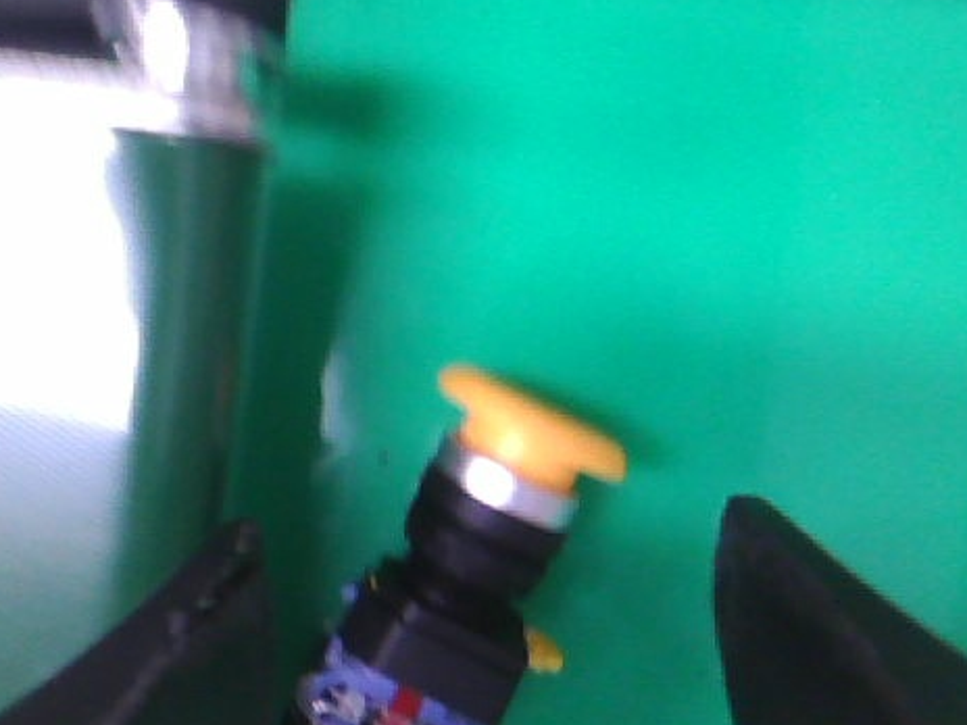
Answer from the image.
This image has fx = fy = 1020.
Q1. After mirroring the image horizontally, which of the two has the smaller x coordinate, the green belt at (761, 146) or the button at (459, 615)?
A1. The green belt.

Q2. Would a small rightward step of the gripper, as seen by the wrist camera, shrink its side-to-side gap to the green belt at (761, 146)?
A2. Yes.

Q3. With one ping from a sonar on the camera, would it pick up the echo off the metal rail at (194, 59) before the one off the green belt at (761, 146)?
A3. Yes.

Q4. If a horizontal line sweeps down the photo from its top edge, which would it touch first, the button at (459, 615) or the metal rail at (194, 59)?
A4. The metal rail.

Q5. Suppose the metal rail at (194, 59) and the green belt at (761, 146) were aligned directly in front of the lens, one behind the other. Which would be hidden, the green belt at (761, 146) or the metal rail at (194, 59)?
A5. The green belt.

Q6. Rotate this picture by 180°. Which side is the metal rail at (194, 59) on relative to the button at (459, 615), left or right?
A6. Right.

